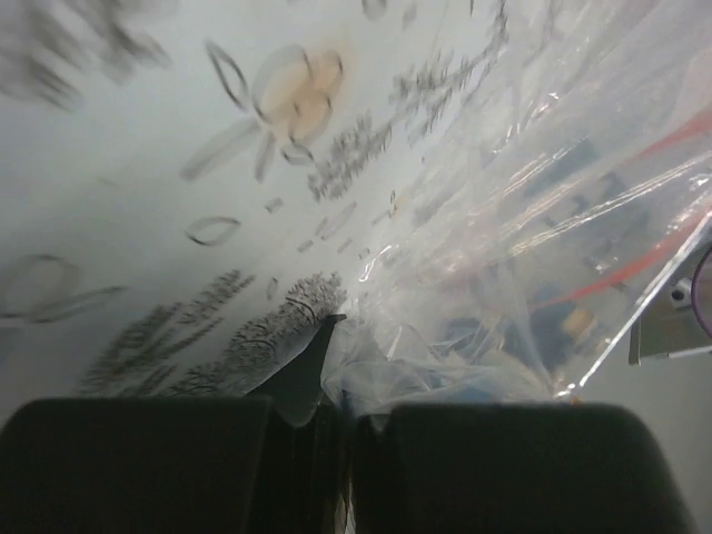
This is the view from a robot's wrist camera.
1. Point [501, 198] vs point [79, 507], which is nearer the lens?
point [79, 507]
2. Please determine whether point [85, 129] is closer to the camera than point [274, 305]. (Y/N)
Y.
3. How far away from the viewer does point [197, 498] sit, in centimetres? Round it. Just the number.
3
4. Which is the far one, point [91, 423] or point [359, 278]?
point [359, 278]
